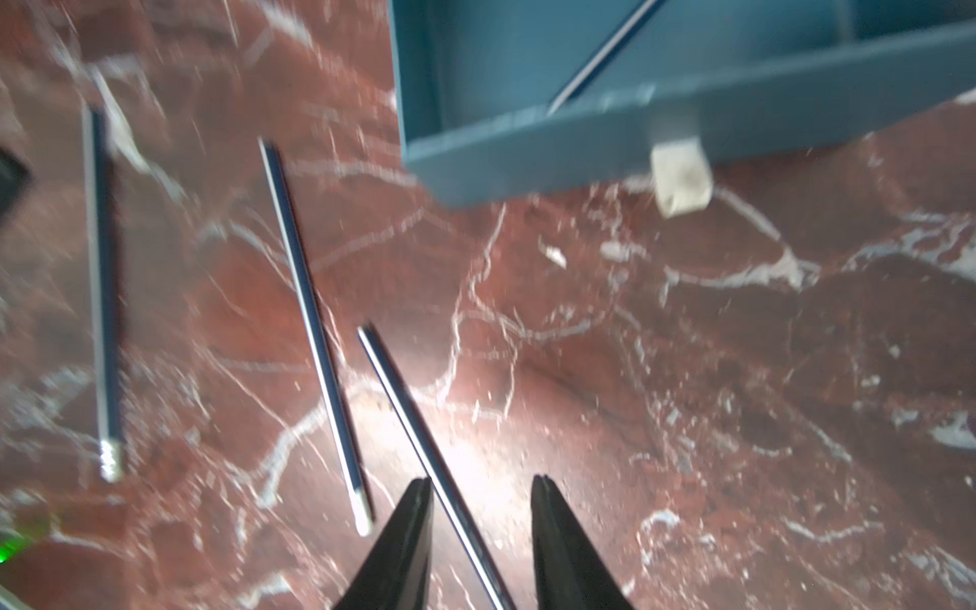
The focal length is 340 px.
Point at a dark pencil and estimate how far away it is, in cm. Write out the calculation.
Pixel: (272, 163)
Opposite edges: (267, 143), (368, 534)
Span in the image = sqrt((368 - 267)^2 + (534 - 143)^2) = 404 px
True span: about 19.1 cm
Depth = focal length * true span / span in the image = 340 * 19.1 / 404 = 16.1 cm
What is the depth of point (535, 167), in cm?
12.7
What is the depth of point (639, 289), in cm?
15.8
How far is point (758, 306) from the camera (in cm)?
15.2
